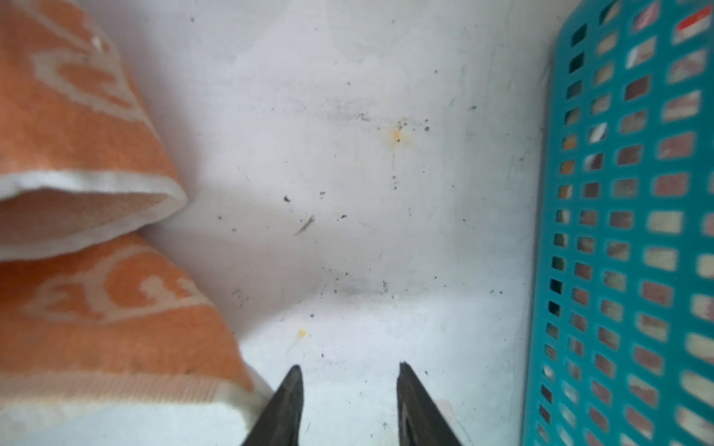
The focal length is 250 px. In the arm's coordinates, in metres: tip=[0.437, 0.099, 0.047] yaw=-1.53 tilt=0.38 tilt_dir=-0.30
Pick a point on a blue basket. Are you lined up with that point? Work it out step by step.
Blue basket: pixel (621, 377)
Where the gripper would land: (338, 333)
Error right in the image ~ 0.098 m
Error up in the image ~ 0.003 m
Image right, in the arm's axes = (cos(yaw), sin(yaw)) = (cos(-1.53), sin(-1.53)) = (0.041, -0.999)
Image up, in the arm's axes = (-sin(yaw), cos(yaw)) = (0.999, 0.041)
Move = error right * image right + error up * image up = 0.098 * (0.041, -0.999) + 0.003 * (0.999, 0.041) = (0.007, -0.098) m
Target = tip + move = (0.437, 0.099) + (0.007, -0.098) = (0.444, 0.001) m
Distance to move = sqrt(0.007**2 + (-0.098)**2) = 0.098 m
Lined up (within 0.02 m)? 0.098 >= 0.02, so no
